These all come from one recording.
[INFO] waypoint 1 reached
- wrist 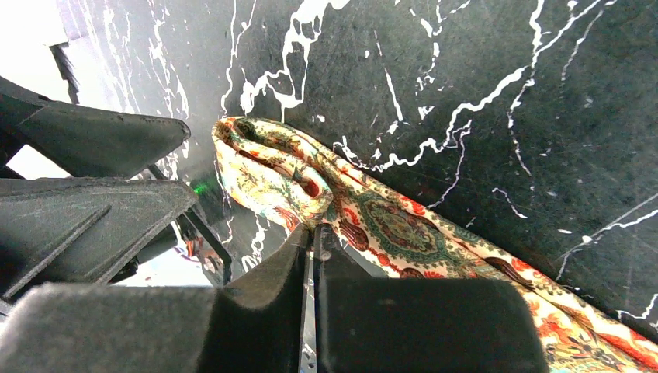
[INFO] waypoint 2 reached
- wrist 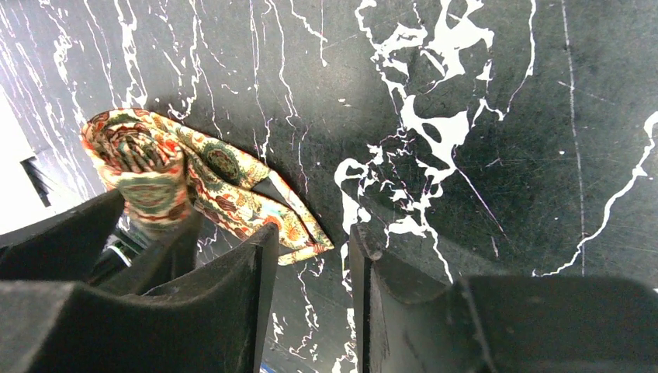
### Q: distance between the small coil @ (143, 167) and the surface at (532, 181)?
approximately 0.238 m

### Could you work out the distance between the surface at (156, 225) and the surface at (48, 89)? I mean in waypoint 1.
approximately 0.495 m

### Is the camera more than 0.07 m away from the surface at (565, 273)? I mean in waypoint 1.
yes

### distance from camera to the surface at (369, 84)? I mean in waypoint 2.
approximately 0.140 m

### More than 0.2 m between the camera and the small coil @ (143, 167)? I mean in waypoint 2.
yes

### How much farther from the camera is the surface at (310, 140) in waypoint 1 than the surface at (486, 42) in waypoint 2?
0.052 m

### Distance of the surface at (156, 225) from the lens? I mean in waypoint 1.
approximately 0.156 m

